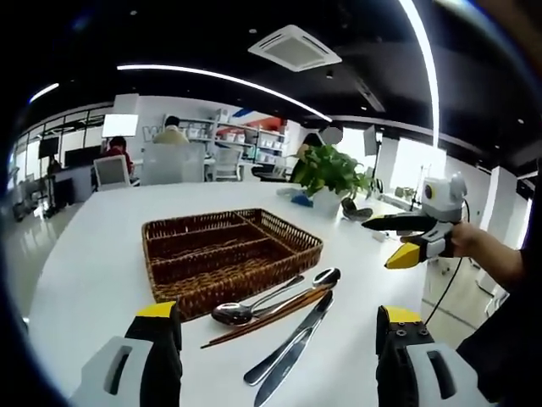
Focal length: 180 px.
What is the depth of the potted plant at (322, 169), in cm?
76.8
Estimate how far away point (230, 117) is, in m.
3.865
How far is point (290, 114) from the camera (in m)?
4.663
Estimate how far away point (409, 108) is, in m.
2.501
